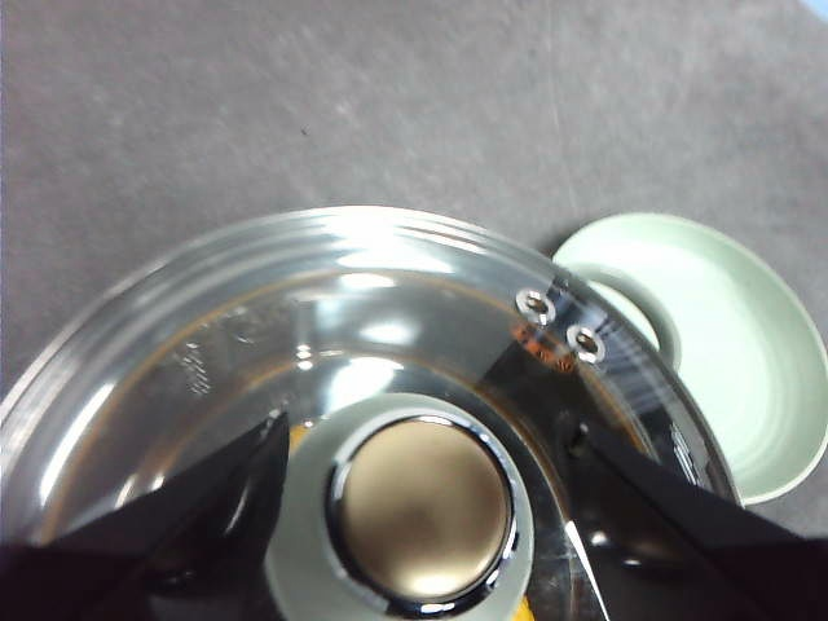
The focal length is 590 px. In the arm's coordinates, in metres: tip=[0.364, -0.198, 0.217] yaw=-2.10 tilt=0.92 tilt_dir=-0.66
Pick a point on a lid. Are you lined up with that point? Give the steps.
Lid: pixel (280, 317)
Spot straight below the gripper: (416, 446)
Error right in the image ~ -0.045 m
Error up in the image ~ 0.078 m
Image right, in the arm's axes = (cos(yaw), sin(yaw)) = (cos(-2.10), sin(-2.10)) = (-0.505, -0.863)
Image up, in the arm's axes = (-sin(yaw), cos(yaw)) = (0.863, -0.505)
Move = error right * image right + error up * image up = -0.045 * (-0.505, -0.863) + 0.078 * (0.863, -0.505) = (0.090, -0.001) m
Target = tip + move = (0.364, -0.198) + (0.090, -0.001) = (0.454, -0.199) m
Length of the move = sqrt(0.090**2 + (-0.001)**2) = 0.090 m
Lined up (within 0.02 m)? 0.090 >= 0.02, so no
